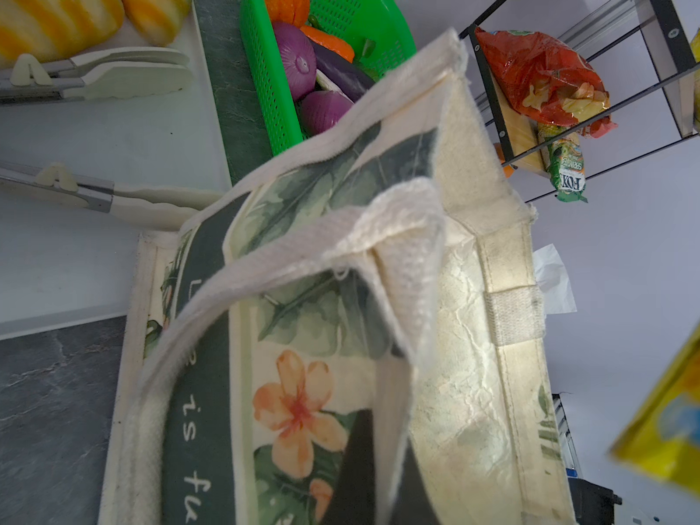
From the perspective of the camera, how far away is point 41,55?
0.237 m

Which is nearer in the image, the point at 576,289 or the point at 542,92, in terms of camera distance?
the point at 542,92

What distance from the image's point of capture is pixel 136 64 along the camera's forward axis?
261mm

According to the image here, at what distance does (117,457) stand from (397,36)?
552 mm

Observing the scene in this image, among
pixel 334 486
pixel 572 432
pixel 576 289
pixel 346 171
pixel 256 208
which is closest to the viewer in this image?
pixel 334 486

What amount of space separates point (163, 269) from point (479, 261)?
25.4 centimetres

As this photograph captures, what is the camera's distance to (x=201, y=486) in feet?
0.446

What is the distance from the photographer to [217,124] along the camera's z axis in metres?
0.320

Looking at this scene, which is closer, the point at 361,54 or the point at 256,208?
the point at 256,208

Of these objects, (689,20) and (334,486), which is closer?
(334,486)

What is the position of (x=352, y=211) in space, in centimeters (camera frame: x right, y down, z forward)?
(0.1, -1.2, 7.1)

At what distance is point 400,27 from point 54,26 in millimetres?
395

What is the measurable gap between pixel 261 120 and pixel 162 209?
0.171m

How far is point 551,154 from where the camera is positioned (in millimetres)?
440

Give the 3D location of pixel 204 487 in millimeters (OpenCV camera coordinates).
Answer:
(-62, 91, 135)

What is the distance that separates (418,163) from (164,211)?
0.807 ft

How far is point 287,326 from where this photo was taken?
0.117 m

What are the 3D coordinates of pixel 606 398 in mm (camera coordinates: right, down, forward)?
(584, 289, 631)

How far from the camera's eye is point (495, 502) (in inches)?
7.53

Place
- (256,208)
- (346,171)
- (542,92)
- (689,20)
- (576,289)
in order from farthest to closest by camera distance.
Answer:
(576,289)
(542,92)
(689,20)
(256,208)
(346,171)

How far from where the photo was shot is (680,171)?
504 millimetres

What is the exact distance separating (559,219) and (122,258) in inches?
30.94

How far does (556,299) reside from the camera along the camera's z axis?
1.891 feet
